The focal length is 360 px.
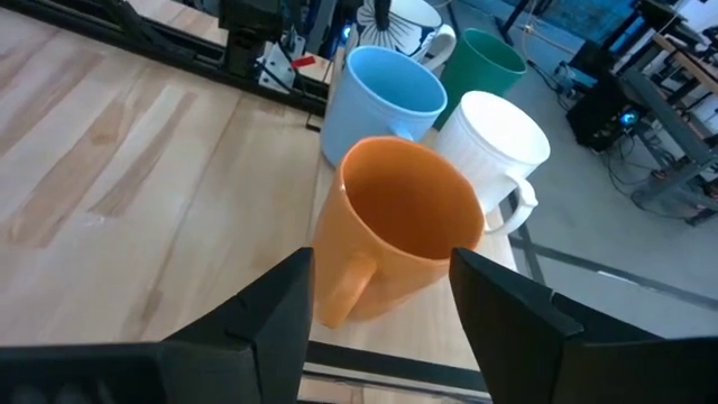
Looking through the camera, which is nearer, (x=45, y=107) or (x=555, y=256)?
(x=45, y=107)

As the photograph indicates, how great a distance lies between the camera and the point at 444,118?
0.42 meters

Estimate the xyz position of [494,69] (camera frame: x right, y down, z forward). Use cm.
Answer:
(13.5, -12.8, 35.7)

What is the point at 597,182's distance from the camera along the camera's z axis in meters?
2.77

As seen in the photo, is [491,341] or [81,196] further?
[81,196]

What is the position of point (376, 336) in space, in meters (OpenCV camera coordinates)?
(0.011, 0.079, 0.212)

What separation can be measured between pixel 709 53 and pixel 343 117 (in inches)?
157.65

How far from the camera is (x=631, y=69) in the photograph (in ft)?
10.47

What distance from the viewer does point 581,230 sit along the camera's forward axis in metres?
2.27

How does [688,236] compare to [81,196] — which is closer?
[81,196]

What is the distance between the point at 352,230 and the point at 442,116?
289 mm

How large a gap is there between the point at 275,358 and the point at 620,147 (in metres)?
4.06

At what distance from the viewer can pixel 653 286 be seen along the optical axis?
218.1cm

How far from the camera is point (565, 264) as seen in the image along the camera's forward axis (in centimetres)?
199.7

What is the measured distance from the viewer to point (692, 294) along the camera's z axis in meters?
2.28

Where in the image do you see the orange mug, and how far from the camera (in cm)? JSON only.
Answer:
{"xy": [392, 229], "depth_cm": 25.2}

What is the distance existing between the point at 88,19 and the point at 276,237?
43.2 cm

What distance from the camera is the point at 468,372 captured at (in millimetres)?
214
